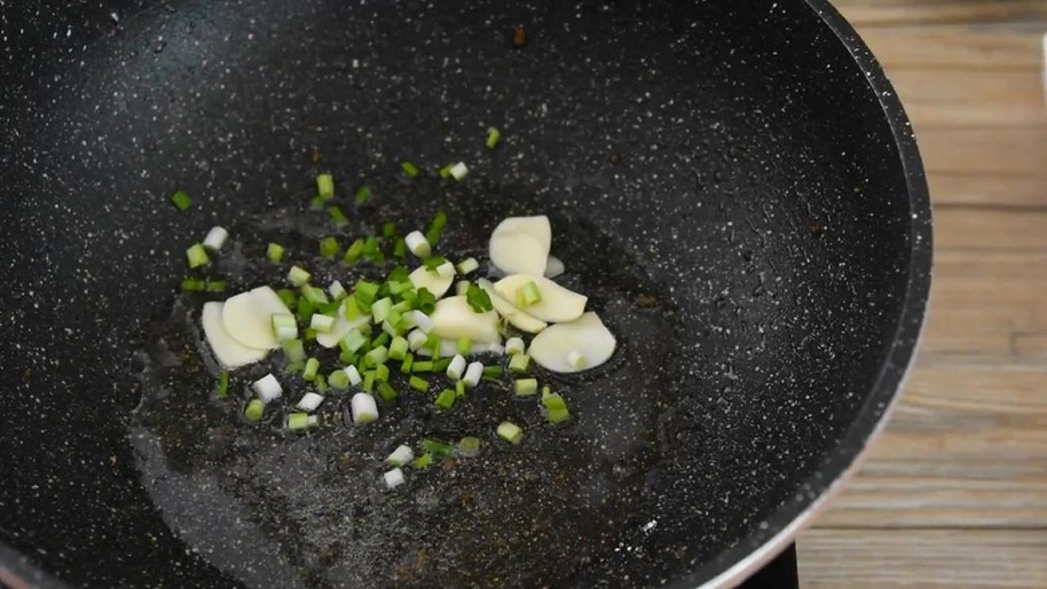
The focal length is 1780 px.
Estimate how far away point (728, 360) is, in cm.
46.6
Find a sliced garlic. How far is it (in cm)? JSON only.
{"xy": [550, 299], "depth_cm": 47.5}
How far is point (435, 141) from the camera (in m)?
0.512
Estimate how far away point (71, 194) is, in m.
0.473
